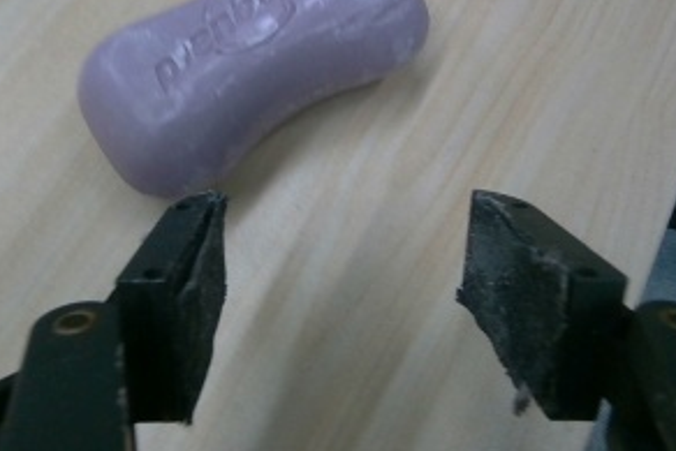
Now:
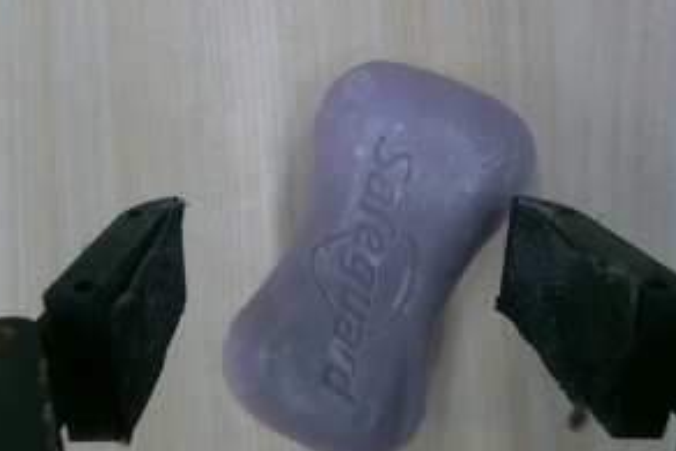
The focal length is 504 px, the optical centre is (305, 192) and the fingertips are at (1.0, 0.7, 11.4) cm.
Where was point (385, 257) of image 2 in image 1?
[267, 9]
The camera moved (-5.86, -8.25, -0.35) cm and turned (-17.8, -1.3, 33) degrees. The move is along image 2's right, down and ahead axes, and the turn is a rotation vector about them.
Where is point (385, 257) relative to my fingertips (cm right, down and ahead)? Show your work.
In image 1: (267, 9)
Lens distortion: small
Corrected for the turn = (267, 9) rotated by (17.8, 1.3, -33) degrees = (115, -127)
Parallax in y = -127 − 257 = -384 px
Pixels from centre = -127 − 192 = -319 px
Depth = (focal length × move down − pixels from centre × move ahead) / parallax = (504 × (-8.25) − (-319) × (-0.35)) / (-384) = (-4158 − 111.65) / (-384) = -4269.65 / (-384) = 11.1 cm
Right of the camera = (x − centre x) × depth / focal length = (385 − 305) × 11.1 / 504 = 1.8 cm
Down from the camera = (y − centre y) × depth / focal length = (257 − 192) × 11.1 / 504 = 1.4 cm
From the fingertips = (right, down, depth) − fingertips = (1.8, 1.4, 11.1) − (1.0, 0.7, 11.4) = (0.8, 0.7, -0.3) cm
Between the fingers? yes
